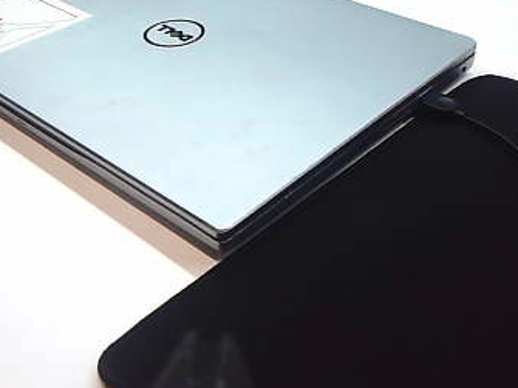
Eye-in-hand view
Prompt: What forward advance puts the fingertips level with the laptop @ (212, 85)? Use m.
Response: 0.285

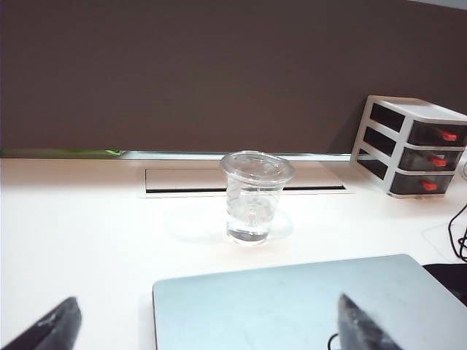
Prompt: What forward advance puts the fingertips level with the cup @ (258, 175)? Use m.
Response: 0.286

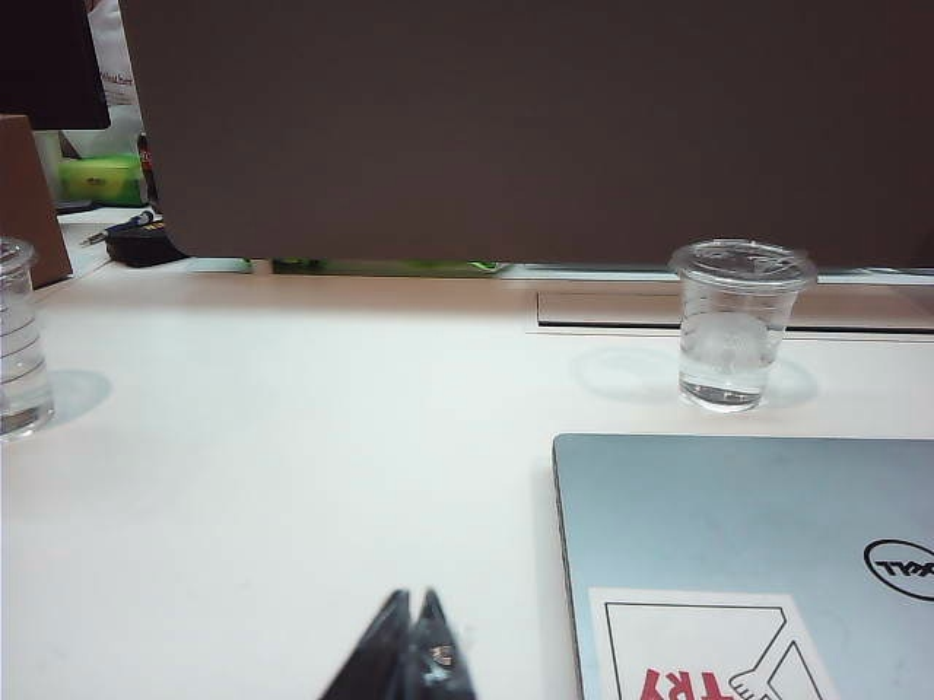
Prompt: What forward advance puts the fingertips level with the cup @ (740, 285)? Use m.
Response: 0.336

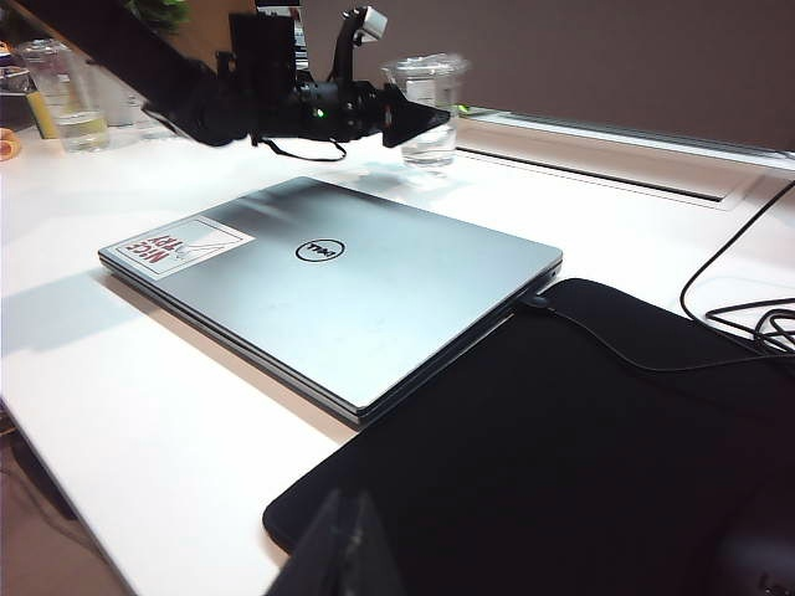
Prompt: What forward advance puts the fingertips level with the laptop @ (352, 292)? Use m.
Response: 0.285

